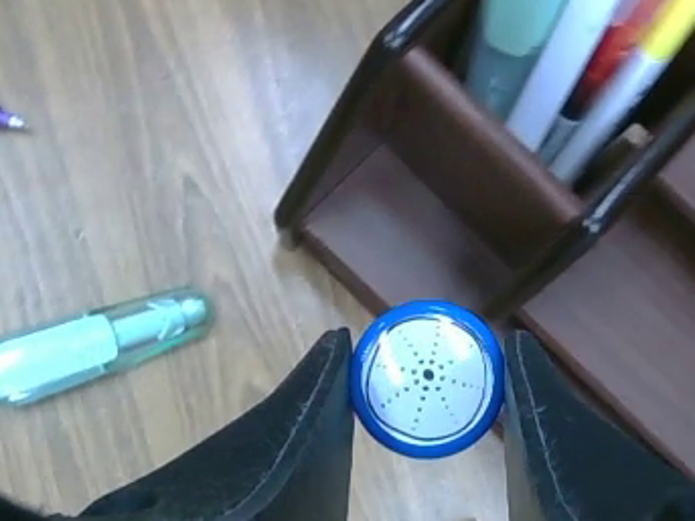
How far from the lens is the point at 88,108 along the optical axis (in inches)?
13.78

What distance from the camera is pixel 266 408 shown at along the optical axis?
0.108 m

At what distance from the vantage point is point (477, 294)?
0.975 ft

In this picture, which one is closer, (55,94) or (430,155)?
(430,155)

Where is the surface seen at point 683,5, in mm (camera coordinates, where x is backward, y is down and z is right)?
(-207, -70, 92)

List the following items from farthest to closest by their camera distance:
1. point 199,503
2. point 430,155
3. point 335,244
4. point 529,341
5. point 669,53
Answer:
1. point 335,244
2. point 430,155
3. point 669,53
4. point 529,341
5. point 199,503

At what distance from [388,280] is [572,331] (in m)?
0.074

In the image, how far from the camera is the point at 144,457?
325mm

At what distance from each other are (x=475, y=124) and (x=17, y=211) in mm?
205

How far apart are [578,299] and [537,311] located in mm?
15

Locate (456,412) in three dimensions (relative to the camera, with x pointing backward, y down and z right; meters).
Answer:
(-0.129, 0.025, 0.018)

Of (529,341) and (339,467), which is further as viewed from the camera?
(529,341)

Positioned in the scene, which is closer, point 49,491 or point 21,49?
point 49,491

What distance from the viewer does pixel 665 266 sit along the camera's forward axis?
258 mm

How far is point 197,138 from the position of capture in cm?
35.0

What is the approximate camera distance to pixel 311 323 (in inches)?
13.30

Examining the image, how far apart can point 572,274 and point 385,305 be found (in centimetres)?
7.3

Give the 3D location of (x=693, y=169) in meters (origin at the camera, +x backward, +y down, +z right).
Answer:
(-0.223, -0.027, 0.102)

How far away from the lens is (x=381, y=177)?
303mm

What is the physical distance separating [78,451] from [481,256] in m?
0.173

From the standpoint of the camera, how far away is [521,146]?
22.4 cm

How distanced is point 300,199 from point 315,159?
0.021 metres

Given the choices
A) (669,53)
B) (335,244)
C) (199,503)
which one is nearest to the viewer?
(199,503)
